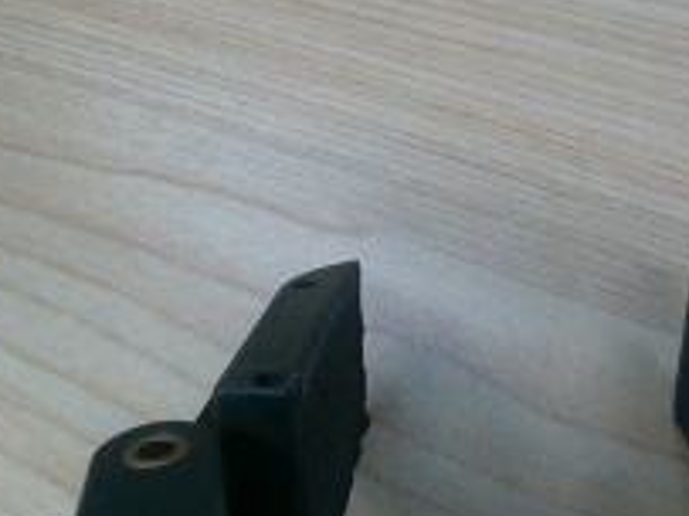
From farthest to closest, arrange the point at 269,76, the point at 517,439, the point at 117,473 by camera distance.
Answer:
the point at 269,76 → the point at 517,439 → the point at 117,473

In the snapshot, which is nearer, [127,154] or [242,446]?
[242,446]

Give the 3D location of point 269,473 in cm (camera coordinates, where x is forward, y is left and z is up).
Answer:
(6.8, 0.7, -2.0)

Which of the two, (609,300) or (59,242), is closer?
(609,300)

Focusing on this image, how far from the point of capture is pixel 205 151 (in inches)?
5.62

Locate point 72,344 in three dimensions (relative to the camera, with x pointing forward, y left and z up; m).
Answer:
(0.127, 0.043, -0.014)

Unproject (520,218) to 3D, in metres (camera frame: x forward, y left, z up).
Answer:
(0.124, -0.031, 0.007)

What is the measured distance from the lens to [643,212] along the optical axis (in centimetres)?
12.1

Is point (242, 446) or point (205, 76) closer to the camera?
point (242, 446)

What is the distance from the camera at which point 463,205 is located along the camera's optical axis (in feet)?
0.42

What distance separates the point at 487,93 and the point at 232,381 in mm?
90

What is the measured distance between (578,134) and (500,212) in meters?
0.02

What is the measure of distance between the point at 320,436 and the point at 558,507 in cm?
4.5

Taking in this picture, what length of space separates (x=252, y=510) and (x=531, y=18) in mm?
115

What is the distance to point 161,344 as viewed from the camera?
0.12 metres

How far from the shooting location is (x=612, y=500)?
0.10 meters

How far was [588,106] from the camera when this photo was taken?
0.13 metres

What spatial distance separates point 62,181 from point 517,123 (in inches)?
3.32

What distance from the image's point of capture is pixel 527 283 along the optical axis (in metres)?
0.12

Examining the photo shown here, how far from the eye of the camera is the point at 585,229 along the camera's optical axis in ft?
0.40

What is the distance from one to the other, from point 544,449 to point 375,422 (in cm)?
2.6

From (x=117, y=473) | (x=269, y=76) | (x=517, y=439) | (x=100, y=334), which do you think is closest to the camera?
(x=117, y=473)

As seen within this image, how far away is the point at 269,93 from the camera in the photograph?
0.15 meters
